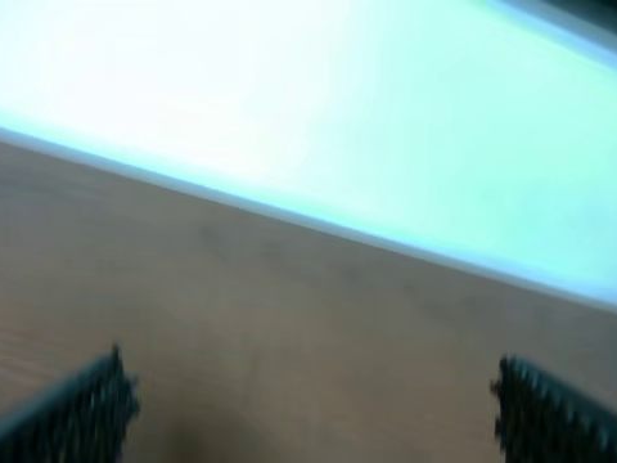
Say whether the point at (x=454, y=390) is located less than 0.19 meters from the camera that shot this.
No
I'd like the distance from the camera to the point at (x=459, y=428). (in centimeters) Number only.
42.2
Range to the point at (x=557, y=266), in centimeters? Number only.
71.0
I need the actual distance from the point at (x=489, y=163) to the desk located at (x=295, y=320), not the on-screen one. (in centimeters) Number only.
37.2
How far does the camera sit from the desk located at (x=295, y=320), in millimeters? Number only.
477
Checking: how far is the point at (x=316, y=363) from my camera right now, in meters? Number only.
0.434
